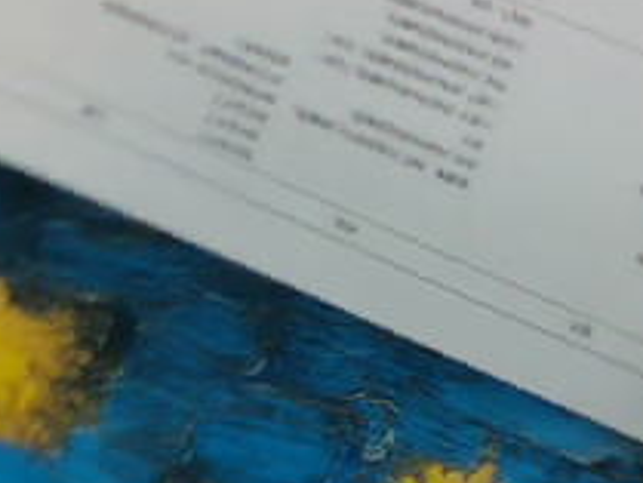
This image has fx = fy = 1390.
Guess how far the spot at pixel <592, 287> is from the lens.
A. 56.0 cm
B. 19.8 cm
C. 33.3 cm
C. 33.3 cm
How much distance separates the camera from the spot at pixel <167, 312>?
A. 33.7 cm
B. 61.1 cm
A. 33.7 cm
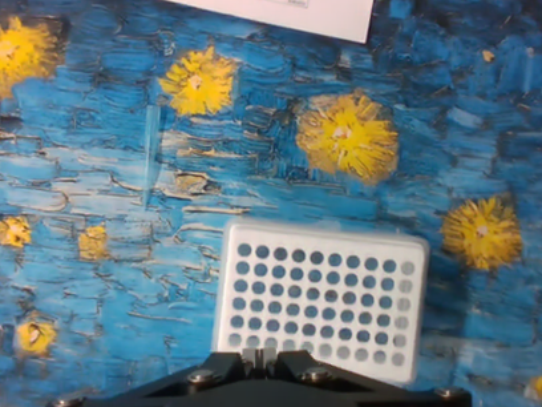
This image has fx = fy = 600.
Guess how far the spot at pixel <242, 20> is from the lens.
A. 39.0 cm
B. 27.7 cm
C. 54.8 cm
A. 39.0 cm
How much distance separates the camera from the spot at pixel <33, 128>?
A. 27.4 cm
B. 39.6 cm
C. 19.0 cm
B. 39.6 cm
